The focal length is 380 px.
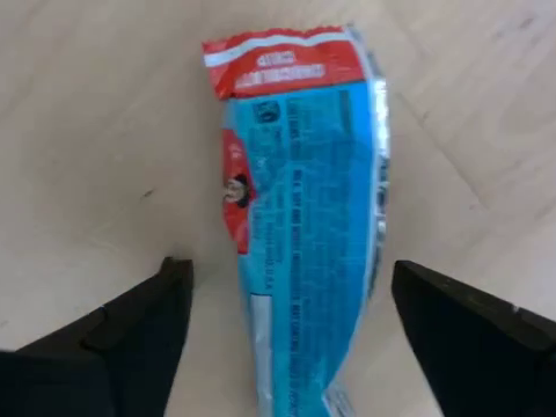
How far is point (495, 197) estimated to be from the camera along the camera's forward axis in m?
0.117

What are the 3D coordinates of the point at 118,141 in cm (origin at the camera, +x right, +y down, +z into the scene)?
(-4.2, -1.7, 9.6)

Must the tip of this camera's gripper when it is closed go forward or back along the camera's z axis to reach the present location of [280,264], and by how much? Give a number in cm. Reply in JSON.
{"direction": "back", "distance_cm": 1.8}

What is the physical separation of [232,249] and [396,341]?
6.8 centimetres

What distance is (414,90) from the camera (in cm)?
10.2

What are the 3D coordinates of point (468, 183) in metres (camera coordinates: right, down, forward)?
(0.056, -0.007, 0.114)

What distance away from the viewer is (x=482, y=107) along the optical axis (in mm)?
106

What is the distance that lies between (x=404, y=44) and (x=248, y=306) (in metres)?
0.078

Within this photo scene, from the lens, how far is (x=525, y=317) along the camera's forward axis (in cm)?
7.2

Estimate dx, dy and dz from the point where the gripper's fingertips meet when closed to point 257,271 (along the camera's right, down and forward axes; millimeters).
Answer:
(-10, -4, -17)

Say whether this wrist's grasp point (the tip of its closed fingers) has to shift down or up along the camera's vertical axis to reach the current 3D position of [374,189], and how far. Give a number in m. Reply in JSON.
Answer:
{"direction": "up", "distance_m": 0.023}

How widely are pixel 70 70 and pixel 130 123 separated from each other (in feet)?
0.060

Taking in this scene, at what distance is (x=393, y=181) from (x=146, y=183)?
0.228 ft

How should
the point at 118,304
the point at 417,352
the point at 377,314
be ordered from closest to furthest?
the point at 118,304 < the point at 417,352 < the point at 377,314

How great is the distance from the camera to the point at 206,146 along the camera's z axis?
0.100 meters

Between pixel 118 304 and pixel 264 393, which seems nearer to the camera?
pixel 118 304

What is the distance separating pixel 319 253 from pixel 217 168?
1.42 inches

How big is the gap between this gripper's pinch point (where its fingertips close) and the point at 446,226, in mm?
50

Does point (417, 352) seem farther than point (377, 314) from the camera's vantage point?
No

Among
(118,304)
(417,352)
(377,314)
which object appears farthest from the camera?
(377,314)

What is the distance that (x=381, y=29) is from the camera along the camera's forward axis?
0.312 feet

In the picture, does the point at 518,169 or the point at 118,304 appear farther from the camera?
the point at 518,169

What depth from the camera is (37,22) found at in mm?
84

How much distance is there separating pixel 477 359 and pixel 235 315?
0.070 m

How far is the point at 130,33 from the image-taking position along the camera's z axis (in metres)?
0.087

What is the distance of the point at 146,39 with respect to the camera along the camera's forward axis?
0.290 ft

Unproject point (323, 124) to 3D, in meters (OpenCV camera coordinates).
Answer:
(0.010, -0.018, 0.081)
